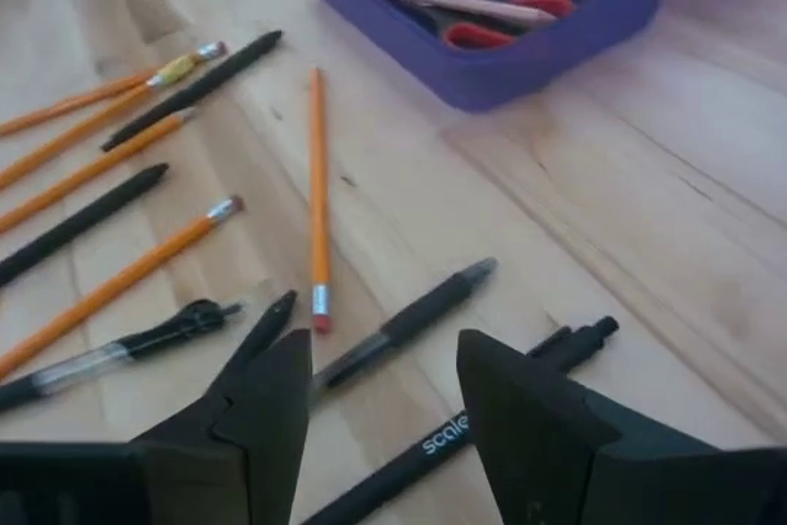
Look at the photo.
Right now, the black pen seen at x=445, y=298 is 8.2 cm from the gripper tips.
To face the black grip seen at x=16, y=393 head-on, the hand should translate 15.0 cm left and 6.6 cm down.
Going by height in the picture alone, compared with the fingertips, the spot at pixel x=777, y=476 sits lower.
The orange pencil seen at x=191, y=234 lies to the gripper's left.
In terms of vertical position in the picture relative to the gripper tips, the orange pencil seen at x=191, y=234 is further up.
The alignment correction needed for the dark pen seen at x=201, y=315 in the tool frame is 7.1 cm left and 3.6 cm down.
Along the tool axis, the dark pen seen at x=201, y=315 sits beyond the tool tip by 8.7 cm.
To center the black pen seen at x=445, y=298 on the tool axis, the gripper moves 3.0 cm right and 2.1 cm down.
